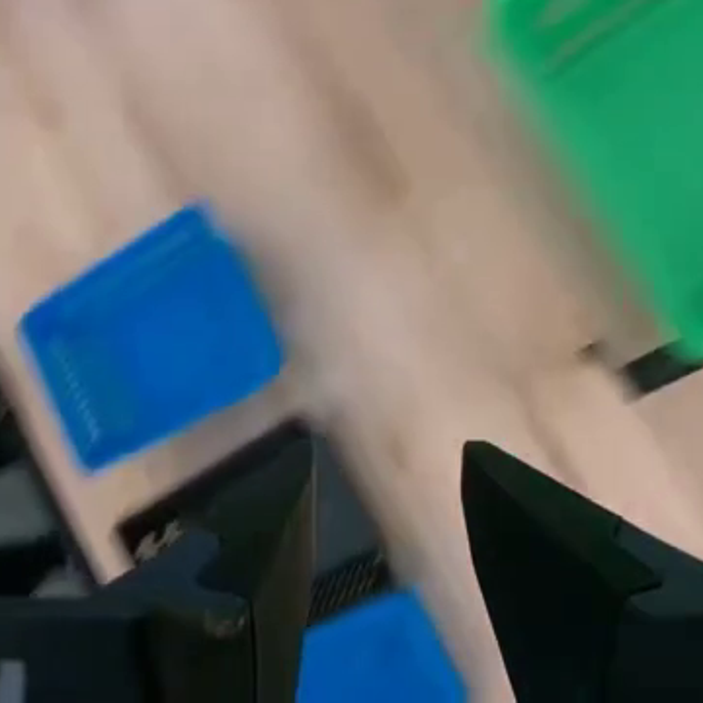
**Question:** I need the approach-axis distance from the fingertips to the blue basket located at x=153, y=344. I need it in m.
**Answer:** 0.330 metres

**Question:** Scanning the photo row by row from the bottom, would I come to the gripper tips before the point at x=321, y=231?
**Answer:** yes

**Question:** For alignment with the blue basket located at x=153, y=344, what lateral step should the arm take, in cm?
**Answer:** left by 14.5 centimetres

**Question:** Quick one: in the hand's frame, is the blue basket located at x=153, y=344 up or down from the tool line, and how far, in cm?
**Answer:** down by 9.5 centimetres

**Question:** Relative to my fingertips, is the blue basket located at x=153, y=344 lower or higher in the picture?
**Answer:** higher

